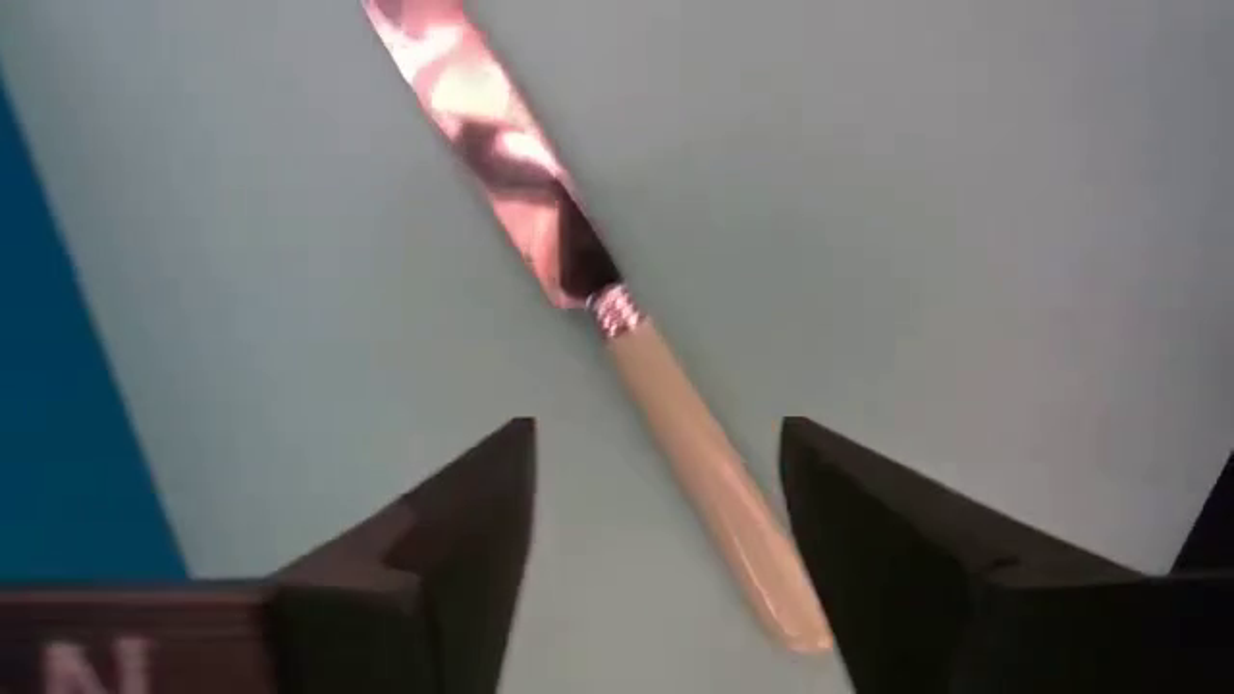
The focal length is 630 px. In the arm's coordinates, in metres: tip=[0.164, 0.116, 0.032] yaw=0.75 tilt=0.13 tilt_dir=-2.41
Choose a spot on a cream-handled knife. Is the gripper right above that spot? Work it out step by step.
Cream-handled knife: pixel (600, 319)
Where the gripper would land: (682, 353)
Gap right in the picture ≈ -0.020 m
Gap up in the picture ≈ 0.009 m
Picture right, in the arm's axes = (cos(yaw), sin(yaw)) = (cos(0.75), sin(0.75)) = (0.732, 0.682)
Picture up, in the arm's axes = (-sin(yaw), cos(yaw)) = (-0.682, 0.732)
Move = gap right × picture right + gap up × picture up = -0.020 × (0.732, 0.682) + 0.009 × (-0.682, 0.732) = (-0.021, -0.007) m
Goal = tip + move = (0.164, 0.116) + (-0.021, -0.007) = (0.143, 0.109) m
Distance to move = √((-0.021)² + (-0.007)²) = 0.022 m
Lined up (within 0.02 m)? 0.022 ≥ 0.02, so no
